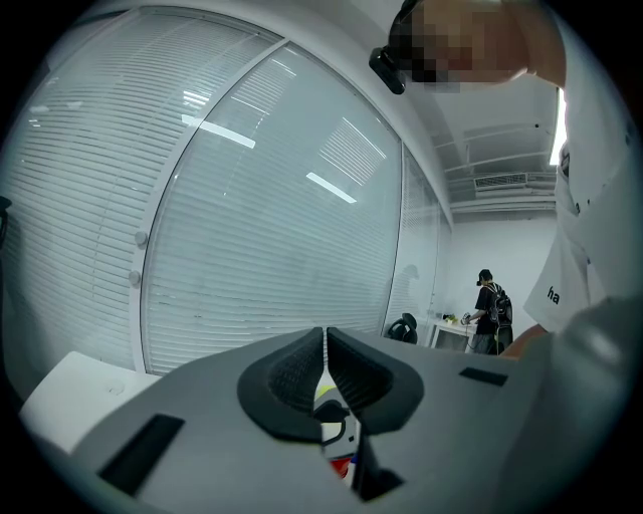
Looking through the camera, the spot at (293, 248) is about 50.6 centimetres away.
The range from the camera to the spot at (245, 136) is 38.5 centimetres.
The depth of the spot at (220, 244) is 37.4 centimetres.
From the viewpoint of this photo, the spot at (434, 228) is 143.6 centimetres away.
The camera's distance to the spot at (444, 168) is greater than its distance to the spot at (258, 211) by 159.0 centimetres.
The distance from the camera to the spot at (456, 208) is 203.8 centimetres.
